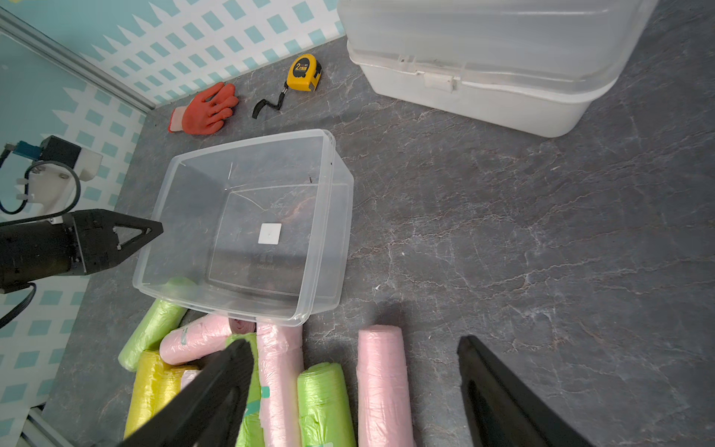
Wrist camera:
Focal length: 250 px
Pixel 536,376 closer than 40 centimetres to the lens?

Yes.

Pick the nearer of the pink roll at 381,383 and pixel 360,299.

The pink roll at 381,383.

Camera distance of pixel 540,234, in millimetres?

247 millimetres.

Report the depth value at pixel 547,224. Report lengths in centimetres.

24.7 centimetres.

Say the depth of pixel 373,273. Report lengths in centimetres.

30.8 centimetres.

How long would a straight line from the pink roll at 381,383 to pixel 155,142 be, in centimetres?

75.4 centimetres.

